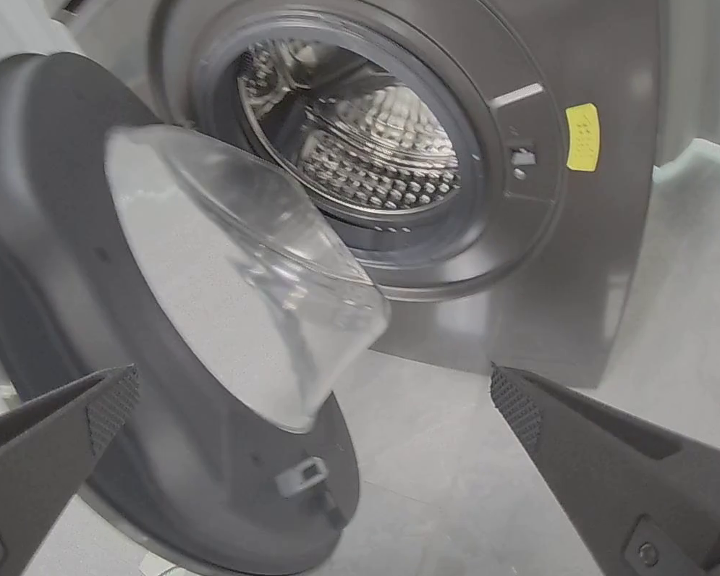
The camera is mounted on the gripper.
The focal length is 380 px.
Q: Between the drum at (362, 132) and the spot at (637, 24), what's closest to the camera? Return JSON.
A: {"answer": "spot at (637, 24)"}
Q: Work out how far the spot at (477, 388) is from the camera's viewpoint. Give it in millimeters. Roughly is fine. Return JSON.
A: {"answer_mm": 660}
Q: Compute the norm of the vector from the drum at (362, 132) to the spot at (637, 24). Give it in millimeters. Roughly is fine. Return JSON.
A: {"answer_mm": 515}
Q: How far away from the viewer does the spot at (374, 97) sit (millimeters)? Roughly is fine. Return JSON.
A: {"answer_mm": 595}
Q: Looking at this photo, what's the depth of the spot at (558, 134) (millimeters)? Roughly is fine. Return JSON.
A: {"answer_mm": 244}
